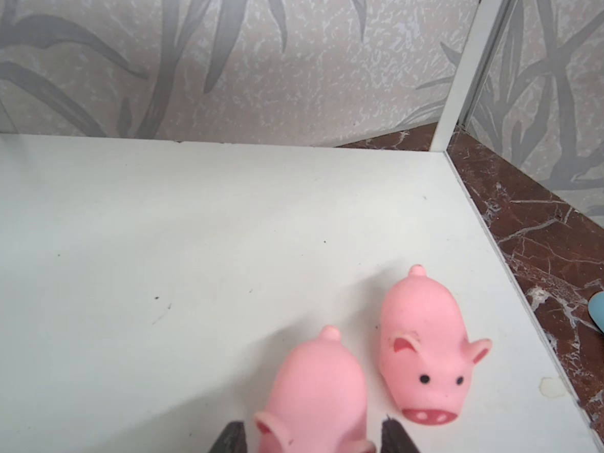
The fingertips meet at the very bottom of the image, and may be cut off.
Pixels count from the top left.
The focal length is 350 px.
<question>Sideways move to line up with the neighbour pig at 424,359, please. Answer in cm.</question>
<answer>Right: 3.6cm.</answer>
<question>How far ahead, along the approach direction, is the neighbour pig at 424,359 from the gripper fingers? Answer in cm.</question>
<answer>2.1cm.</answer>
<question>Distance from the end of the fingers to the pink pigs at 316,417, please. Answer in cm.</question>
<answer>0.7cm.</answer>
